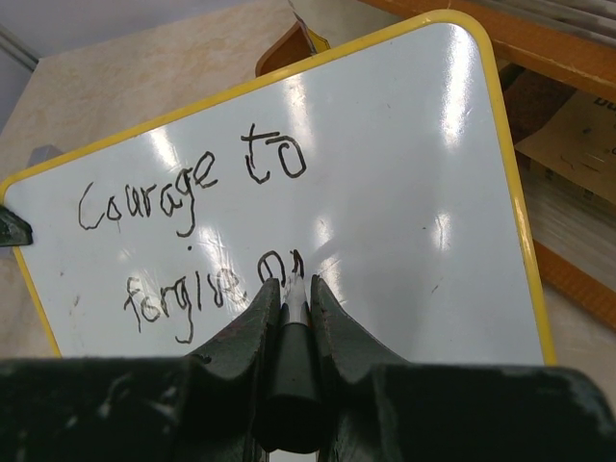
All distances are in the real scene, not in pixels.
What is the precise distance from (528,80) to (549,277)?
144 millimetres

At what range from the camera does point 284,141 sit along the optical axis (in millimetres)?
218

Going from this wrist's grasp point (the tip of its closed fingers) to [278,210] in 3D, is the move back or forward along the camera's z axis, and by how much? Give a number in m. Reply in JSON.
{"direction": "forward", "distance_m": 0.078}

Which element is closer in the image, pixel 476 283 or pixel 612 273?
pixel 476 283

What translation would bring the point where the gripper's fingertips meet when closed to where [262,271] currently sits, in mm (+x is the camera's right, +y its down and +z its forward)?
(-25, 4, 89)

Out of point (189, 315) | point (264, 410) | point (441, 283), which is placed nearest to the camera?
point (264, 410)

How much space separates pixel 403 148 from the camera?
20.1 centimetres

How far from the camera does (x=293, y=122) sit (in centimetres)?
21.4

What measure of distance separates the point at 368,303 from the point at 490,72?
13.7 centimetres

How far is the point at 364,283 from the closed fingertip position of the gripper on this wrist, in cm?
8.1

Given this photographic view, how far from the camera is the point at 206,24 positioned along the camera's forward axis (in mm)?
594

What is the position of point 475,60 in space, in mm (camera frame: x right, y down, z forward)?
(82, -85, 183)

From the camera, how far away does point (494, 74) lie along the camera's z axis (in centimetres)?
18.2

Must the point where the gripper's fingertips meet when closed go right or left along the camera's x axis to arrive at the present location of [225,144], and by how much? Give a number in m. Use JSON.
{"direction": "left", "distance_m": 0.046}

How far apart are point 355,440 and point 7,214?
0.327 meters

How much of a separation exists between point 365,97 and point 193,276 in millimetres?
157

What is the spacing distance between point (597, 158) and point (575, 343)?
0.128 meters

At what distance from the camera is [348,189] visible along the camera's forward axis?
21.3 centimetres

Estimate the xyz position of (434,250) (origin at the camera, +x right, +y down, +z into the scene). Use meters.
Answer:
(0.069, 0.009, 0.206)

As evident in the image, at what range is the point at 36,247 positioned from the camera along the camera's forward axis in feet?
0.942

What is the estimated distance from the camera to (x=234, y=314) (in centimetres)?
25.0

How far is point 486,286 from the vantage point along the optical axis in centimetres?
20.2

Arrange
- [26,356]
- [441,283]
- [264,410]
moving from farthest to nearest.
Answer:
[26,356] → [441,283] → [264,410]

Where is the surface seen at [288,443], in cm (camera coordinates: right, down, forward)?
(-0.4, 4.2, 7.6)

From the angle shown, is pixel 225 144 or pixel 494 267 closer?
pixel 494 267

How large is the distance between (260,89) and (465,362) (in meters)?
0.194

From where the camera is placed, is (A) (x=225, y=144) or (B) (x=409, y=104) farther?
(A) (x=225, y=144)
